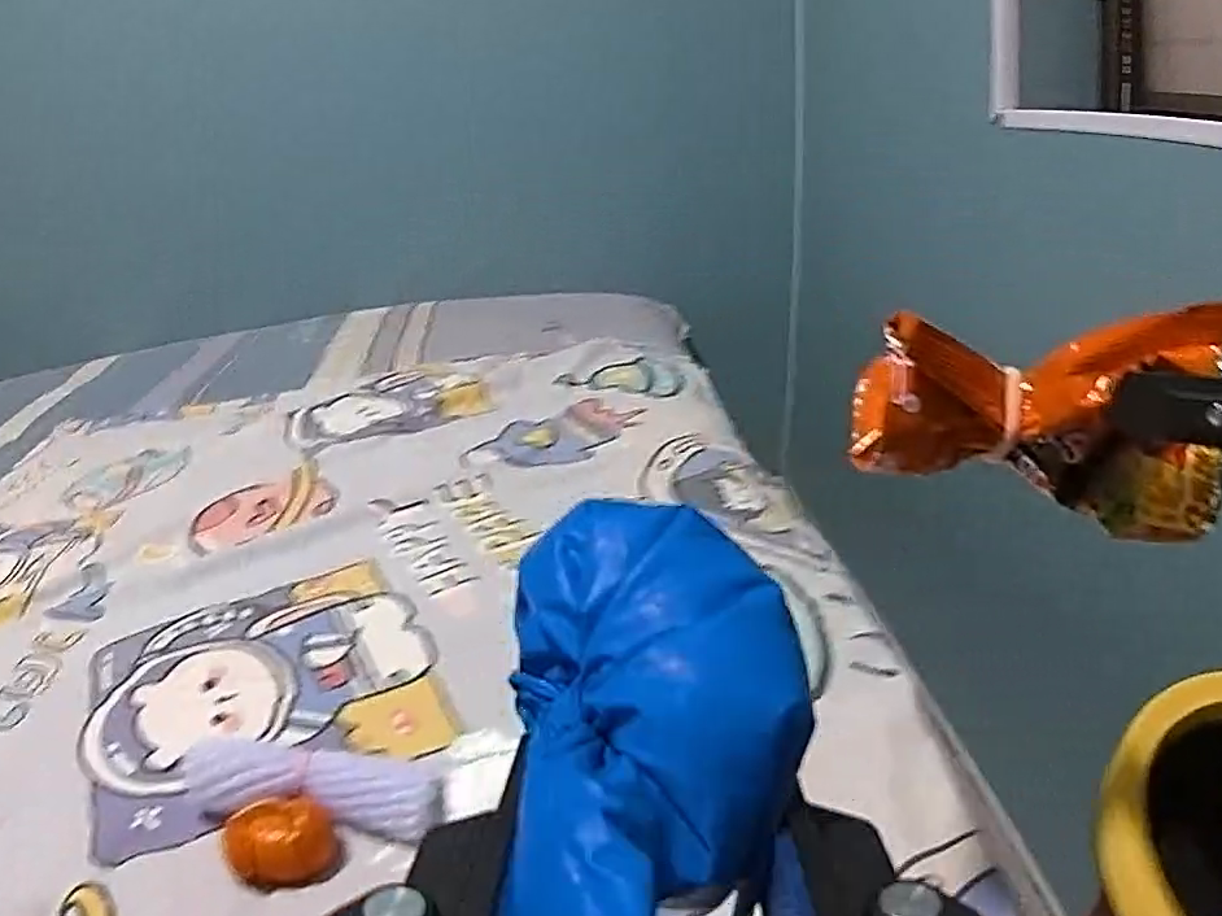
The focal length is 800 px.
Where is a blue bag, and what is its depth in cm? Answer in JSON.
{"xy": [646, 770], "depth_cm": 9.0}
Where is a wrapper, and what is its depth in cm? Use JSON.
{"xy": [1022, 419], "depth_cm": 21.7}
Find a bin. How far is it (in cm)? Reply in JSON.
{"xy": [1139, 783], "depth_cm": 30.9}
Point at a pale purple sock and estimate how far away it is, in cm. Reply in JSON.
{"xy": [309, 783], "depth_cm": 38.7}
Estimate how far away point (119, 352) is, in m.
1.53
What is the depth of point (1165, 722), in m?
0.34
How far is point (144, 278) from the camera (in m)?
1.46
